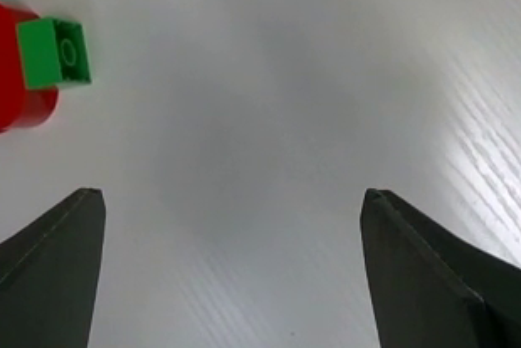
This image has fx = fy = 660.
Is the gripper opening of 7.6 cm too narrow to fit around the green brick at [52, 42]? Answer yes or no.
no

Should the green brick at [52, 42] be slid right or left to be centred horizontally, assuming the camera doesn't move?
right

